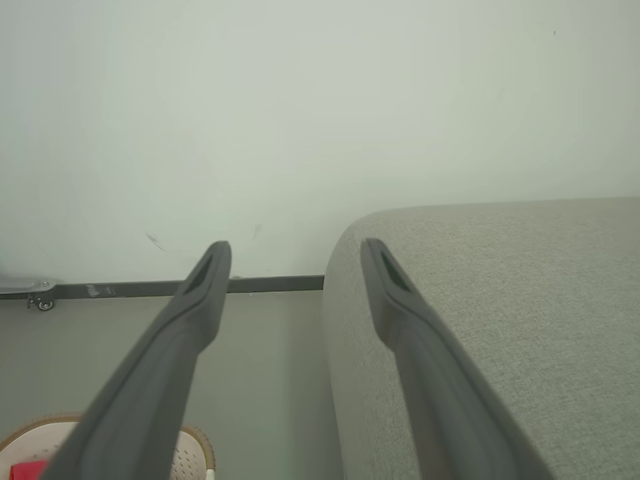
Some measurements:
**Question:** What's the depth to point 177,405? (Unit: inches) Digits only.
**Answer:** 2.7

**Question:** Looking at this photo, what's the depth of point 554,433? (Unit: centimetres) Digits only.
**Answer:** 21.1

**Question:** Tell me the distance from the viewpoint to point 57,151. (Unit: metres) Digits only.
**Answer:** 0.680

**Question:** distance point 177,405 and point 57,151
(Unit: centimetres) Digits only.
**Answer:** 85.9

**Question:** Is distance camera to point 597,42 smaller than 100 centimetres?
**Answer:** yes

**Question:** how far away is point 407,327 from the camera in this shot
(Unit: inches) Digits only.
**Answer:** 3.1

